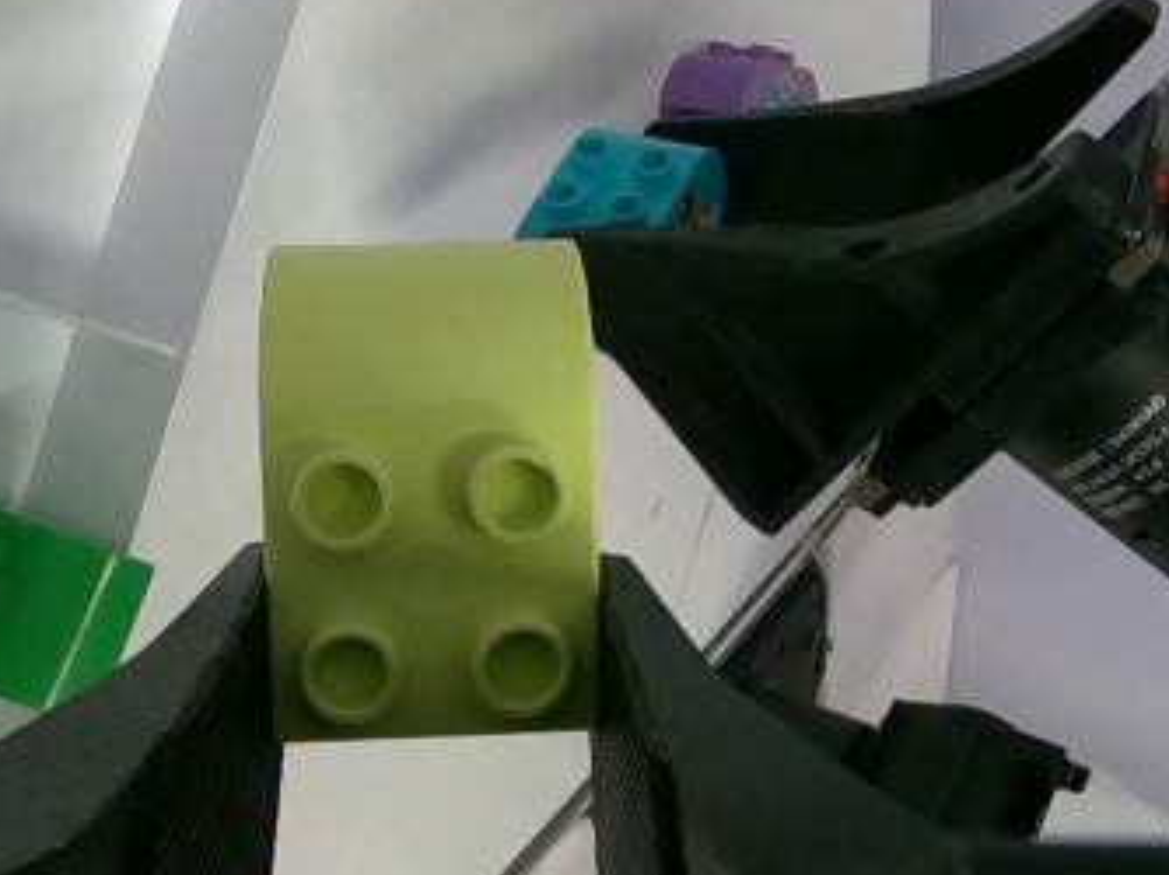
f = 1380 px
[INFO] the yellow-green brick end-to-end length: 5 cm
[INFO] the tray depth (from camera): 29 cm
[INFO] the yellow-green brick depth: 13 cm
[INFO] the yellow-green brick grasp width: 3 cm
